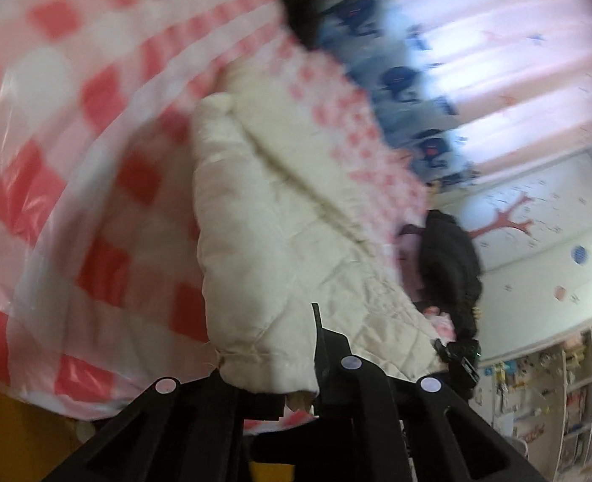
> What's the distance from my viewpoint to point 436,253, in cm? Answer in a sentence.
Point 436,253 appears at a camera distance of 76 centimeters.
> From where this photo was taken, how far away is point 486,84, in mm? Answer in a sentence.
The z-distance from the camera to point 486,84 is 877 millimeters.
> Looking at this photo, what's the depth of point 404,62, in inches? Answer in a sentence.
The camera sees point 404,62 at a depth of 36 inches.
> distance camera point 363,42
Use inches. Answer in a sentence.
The depth of point 363,42 is 34 inches.
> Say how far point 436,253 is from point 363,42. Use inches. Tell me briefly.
Straight-line distance, point 436,253 to point 363,42: 36 inches.
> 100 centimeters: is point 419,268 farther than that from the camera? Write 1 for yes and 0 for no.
0
